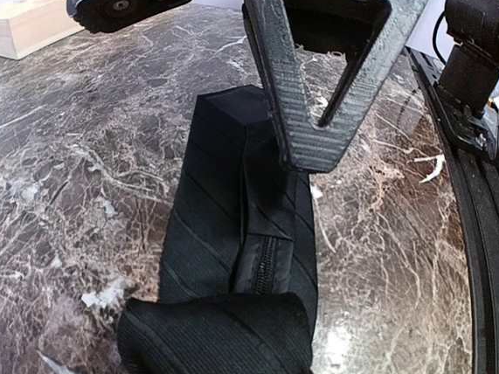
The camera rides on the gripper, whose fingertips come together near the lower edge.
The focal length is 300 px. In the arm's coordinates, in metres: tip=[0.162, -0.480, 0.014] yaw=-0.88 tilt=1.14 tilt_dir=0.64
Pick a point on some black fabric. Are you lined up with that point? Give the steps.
Black fabric: pixel (223, 342)
Spot straight below the gripper: (229, 359)
Error right in the image ≈ -0.005 m
Error up in the image ≈ -0.003 m
Image right, in the arm's axes = (cos(yaw), sin(yaw)) = (cos(-0.88), sin(-0.88)) = (0.637, -0.771)
Image up, in the arm's axes = (-sin(yaw), cos(yaw)) = (0.771, 0.637)
Move = error right · image right + error up · image up = -0.005 · (0.637, -0.771) + (-0.003) · (0.771, 0.637) = (-0.005, 0.002) m
Target = tip + move = (0.162, -0.480) + (-0.005, 0.002) = (0.157, -0.478) m
Distance to move = √((-0.005)² + 0.002²) = 0.005 m
Lined up (within 0.02 m)? 0.005 < 0.02, so yes
